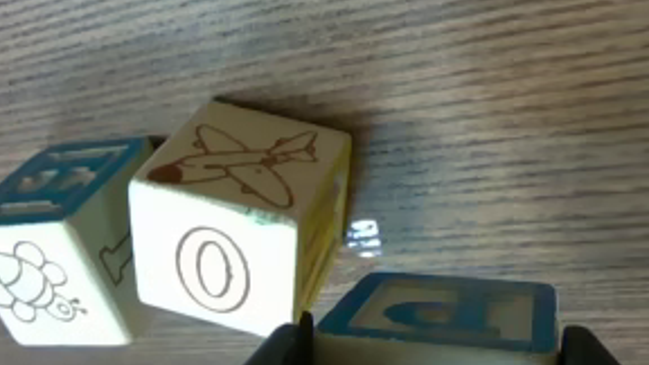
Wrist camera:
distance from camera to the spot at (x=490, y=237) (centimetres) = 14.8
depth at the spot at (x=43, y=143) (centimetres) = 17.5
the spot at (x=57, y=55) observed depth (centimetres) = 15.9
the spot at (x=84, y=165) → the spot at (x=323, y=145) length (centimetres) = 5.2
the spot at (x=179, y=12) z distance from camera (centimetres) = 14.2
